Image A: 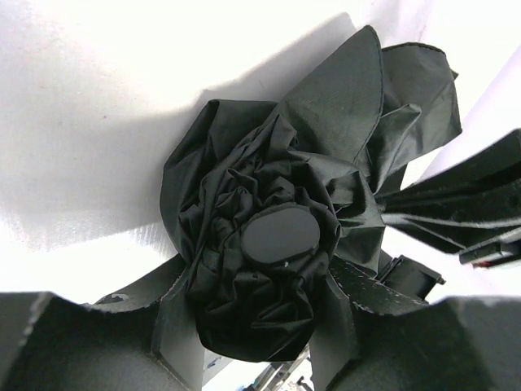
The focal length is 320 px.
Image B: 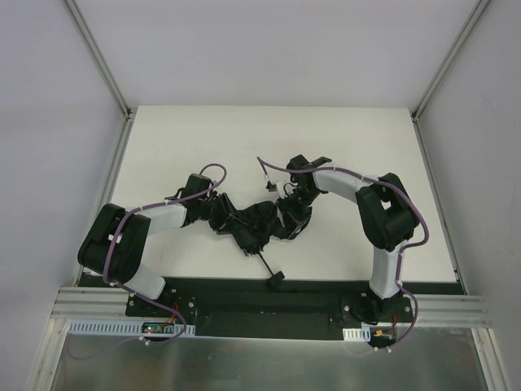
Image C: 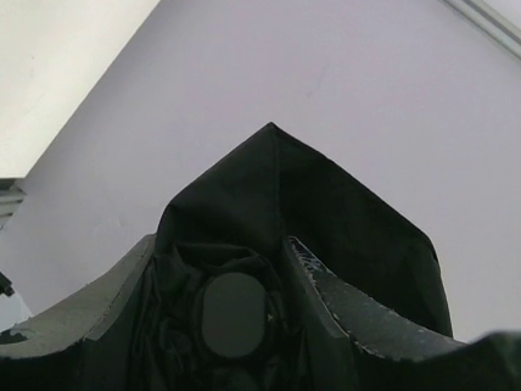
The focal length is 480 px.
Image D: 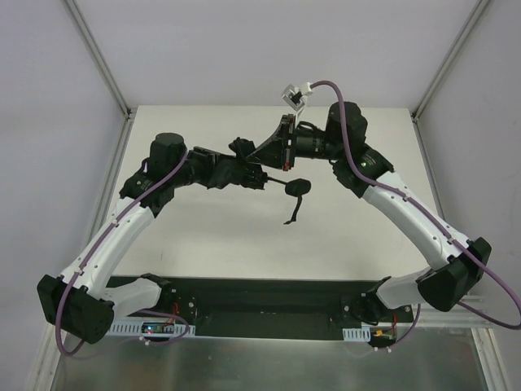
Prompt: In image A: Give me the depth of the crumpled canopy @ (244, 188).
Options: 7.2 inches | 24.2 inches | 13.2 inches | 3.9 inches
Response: 3.9 inches

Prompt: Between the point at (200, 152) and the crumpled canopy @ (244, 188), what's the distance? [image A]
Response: 0.9 inches

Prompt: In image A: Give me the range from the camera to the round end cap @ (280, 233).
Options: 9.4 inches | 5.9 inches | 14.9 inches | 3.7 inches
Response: 3.7 inches

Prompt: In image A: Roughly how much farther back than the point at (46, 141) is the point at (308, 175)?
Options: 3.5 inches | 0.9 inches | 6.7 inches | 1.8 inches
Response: 0.9 inches

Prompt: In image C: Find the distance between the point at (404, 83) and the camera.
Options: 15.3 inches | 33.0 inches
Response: 33.0 inches

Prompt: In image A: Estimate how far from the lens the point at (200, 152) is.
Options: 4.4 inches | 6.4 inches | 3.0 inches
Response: 4.4 inches

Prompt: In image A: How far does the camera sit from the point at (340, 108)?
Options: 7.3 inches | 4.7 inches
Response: 4.7 inches

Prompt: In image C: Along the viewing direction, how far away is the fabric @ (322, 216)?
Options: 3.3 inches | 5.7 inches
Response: 5.7 inches

